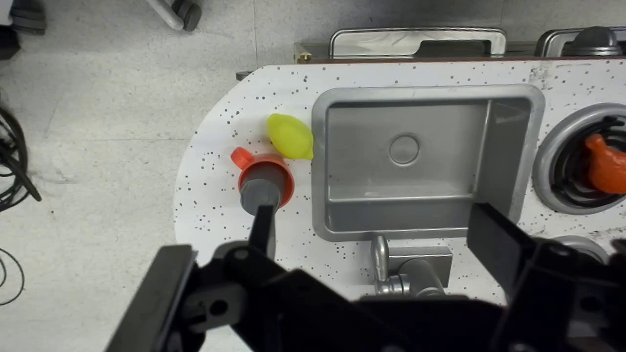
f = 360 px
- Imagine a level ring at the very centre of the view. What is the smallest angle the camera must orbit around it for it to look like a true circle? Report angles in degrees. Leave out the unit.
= 21
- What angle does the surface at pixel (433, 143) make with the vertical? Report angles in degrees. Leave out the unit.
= 88
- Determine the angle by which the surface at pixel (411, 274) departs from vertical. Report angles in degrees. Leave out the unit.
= 10
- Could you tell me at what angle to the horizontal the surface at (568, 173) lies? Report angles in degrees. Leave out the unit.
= 10
